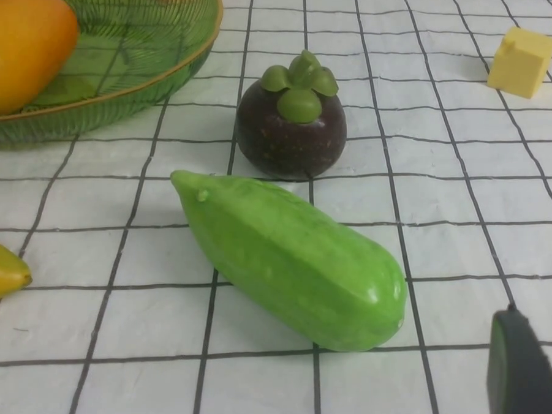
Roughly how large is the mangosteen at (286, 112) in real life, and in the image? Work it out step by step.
Real span ≈ 6.5 cm
Edge pixels: (266, 71), (317, 174)
Span in the image = sqrt((317 - 266)^2 + (174 - 71)^2) = 115 px
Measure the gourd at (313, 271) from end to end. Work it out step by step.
Real span ≈ 12.9 cm
Edge pixels: (170, 176), (399, 328)
Span in the image = sqrt((399 - 170)^2 + (328 - 176)^2) = 275 px
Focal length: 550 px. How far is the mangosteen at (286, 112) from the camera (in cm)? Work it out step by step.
Depth = focal length * real span / span in the image = 550 * 6.5 / 115 = 31.1 cm
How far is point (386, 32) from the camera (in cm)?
49.0
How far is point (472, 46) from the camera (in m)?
0.479
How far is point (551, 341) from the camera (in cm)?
26.5
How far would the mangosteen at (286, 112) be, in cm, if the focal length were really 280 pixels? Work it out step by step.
Depth = focal length * real span / span in the image = 280 * 6.5 / 115 = 15.8 cm
